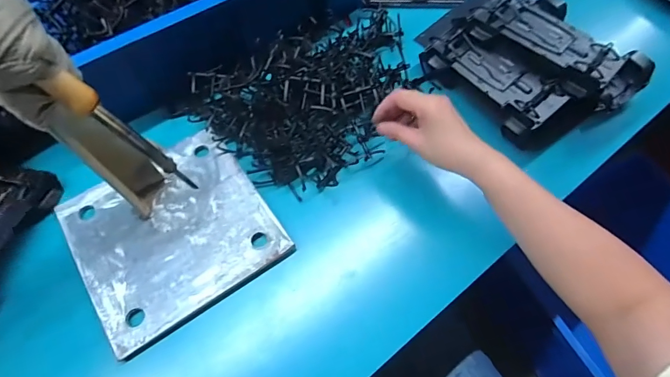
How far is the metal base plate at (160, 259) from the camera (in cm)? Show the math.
Opposite edges: (89, 299), (257, 190)
Real size ≈ 21.9 cm
Size in the image = √((257 - 89)² + (299 - 190)²) = 200 px
Focal length ≈ 390 px
Depth = focal length · real size / size in the image = 390 · 21.9 / 200 = 42.7 cm
